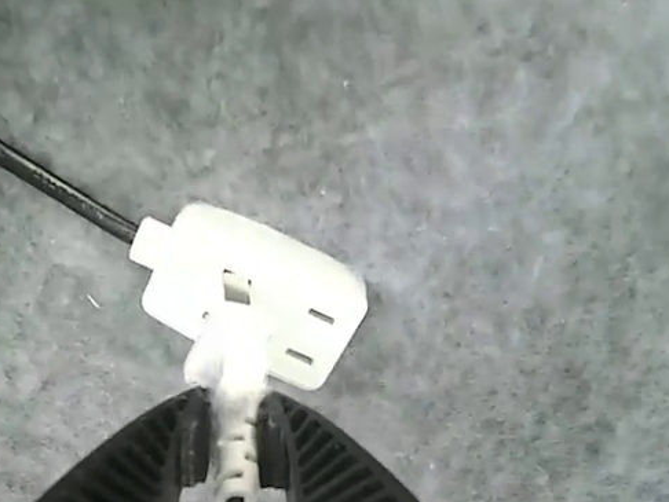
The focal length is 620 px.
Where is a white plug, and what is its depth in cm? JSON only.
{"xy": [311, 299], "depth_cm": 13.7}
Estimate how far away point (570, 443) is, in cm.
17.4
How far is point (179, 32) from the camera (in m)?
0.131
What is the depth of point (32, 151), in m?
0.145
